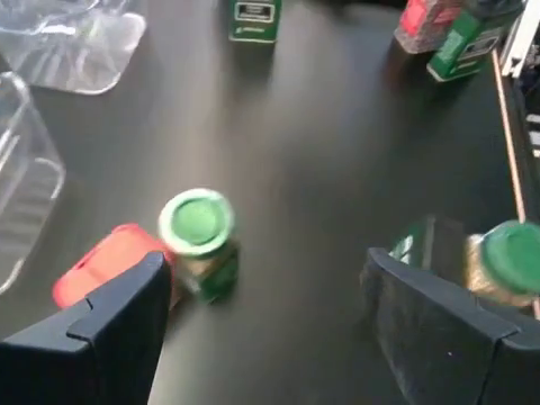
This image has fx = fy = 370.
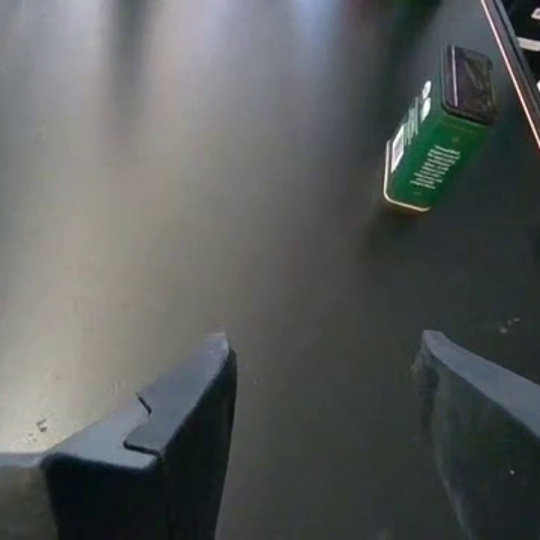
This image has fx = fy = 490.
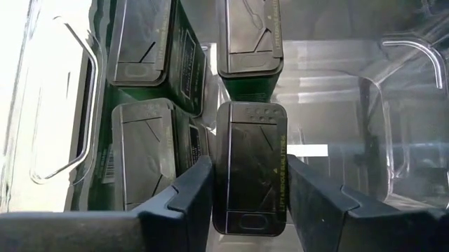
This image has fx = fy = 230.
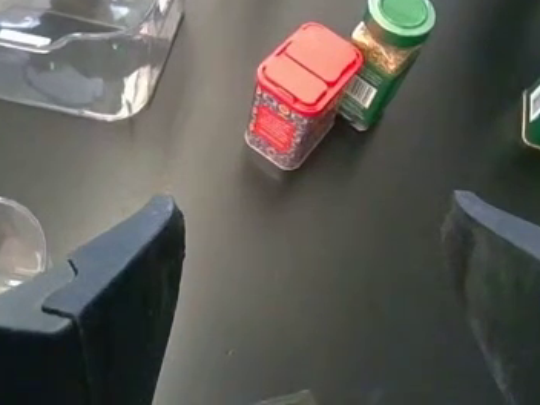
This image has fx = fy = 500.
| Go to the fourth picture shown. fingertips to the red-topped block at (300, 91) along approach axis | 188 millimetres |
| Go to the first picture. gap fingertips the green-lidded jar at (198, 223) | 111 millimetres |
